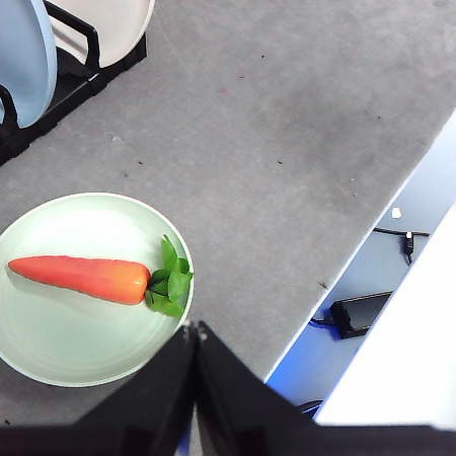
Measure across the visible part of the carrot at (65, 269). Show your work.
Real size ≈ 13.7 cm
Edge pixels: (13, 259), (147, 286)
Size in pixels = √((147 - 13)² + (286 - 259)²) = 137 px
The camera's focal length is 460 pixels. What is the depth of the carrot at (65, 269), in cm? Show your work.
Distance from the camera = focal length · real size / size in pixels = 460 · 13.7 / 137 = 46.0 cm
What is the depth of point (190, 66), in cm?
62.8
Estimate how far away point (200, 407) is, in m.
0.11
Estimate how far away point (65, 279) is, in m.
0.44
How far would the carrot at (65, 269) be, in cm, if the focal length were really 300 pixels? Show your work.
Distance from the camera = focal length · real size / size in pixels = 300 · 13.7 / 137 = 30.0 cm
